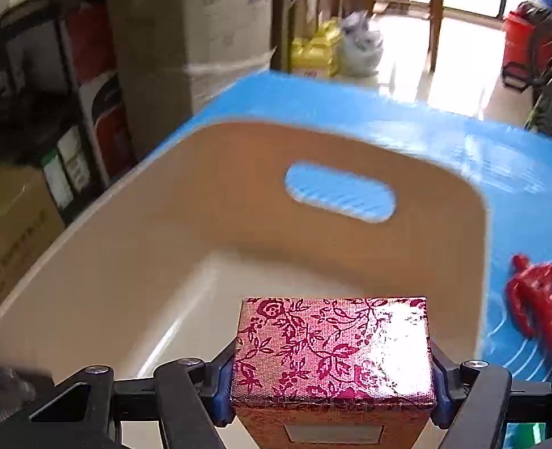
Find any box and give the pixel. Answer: [334, 348]
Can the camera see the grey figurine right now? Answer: No.
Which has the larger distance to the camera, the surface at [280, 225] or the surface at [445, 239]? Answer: surface at [280, 225]
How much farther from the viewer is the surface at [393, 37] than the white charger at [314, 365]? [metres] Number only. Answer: Not in the image.
